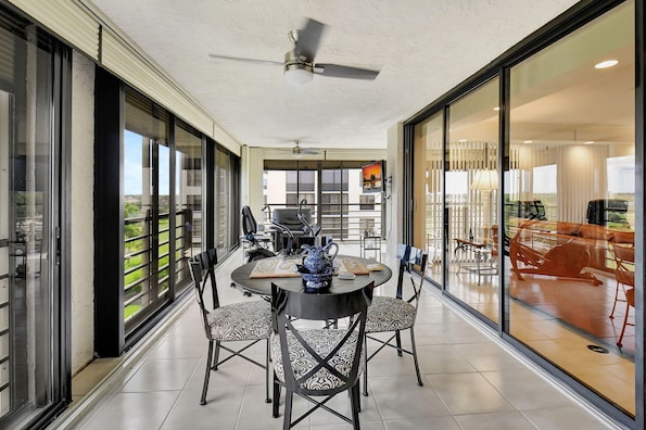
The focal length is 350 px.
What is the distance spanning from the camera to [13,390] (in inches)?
70.6

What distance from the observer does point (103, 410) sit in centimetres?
204

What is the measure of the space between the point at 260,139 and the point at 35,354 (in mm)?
5865

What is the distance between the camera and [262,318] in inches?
88.3

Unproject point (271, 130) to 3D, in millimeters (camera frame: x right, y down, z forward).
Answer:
(-924, -1530, 6336)

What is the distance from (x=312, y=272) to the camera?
208cm

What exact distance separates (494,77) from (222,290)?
397 cm

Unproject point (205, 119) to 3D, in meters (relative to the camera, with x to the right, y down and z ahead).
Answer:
(-1.67, -1.35, 4.98)

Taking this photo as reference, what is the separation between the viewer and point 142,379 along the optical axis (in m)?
2.38

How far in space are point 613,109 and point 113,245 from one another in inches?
137

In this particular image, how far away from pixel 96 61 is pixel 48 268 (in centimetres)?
134

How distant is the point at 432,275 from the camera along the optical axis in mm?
4688

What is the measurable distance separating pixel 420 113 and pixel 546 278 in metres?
2.86

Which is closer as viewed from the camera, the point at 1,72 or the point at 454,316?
the point at 1,72

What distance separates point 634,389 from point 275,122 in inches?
200

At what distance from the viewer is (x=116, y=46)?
250cm

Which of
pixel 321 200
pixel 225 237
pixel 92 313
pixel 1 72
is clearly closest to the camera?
pixel 1 72

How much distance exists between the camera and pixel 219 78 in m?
3.50

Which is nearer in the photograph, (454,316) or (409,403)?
(409,403)

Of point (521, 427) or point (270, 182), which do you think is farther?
point (270, 182)

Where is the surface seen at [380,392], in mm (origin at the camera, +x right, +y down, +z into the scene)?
(363, 1118, 2202)

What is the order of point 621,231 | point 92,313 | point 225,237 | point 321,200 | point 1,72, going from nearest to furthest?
point 1,72
point 621,231
point 92,313
point 225,237
point 321,200

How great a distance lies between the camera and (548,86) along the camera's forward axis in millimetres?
2645
